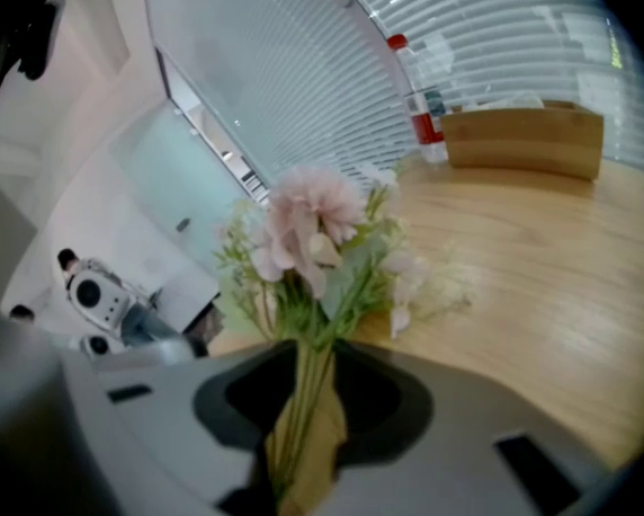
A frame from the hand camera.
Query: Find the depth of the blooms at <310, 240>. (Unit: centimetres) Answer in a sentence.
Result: It's 10.2 cm away.
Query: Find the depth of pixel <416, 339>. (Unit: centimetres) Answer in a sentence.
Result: It's 10.1 cm away.
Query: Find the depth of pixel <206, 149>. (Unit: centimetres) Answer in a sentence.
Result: It's 143.2 cm away.
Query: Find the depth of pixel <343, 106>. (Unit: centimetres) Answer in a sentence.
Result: It's 36.6 cm away.
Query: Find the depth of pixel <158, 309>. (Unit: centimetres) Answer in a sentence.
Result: It's 156.8 cm away.
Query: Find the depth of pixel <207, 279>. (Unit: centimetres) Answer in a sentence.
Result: It's 185.3 cm away.
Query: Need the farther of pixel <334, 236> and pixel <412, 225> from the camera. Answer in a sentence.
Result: I'd go with pixel <412, 225>.
